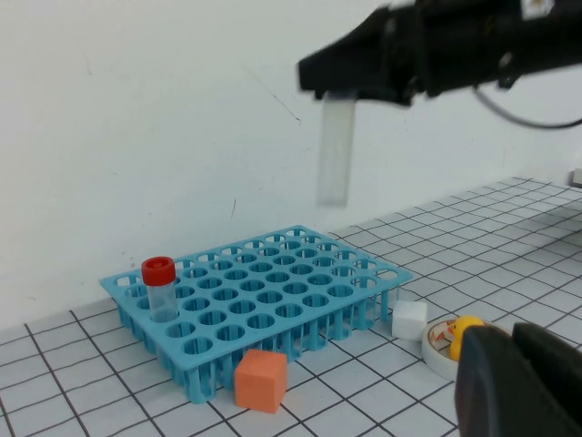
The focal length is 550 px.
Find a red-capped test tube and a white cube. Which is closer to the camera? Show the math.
Red-capped test tube: pixel (158, 270), depth ≈ 49.1 cm
White cube: pixel (409, 314), depth ≈ 58.9 cm
Compare the depths: 49.1 < 58.9
Answer: red-capped test tube
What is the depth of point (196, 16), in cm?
64.2
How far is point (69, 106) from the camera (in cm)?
58.5
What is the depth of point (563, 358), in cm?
9.7
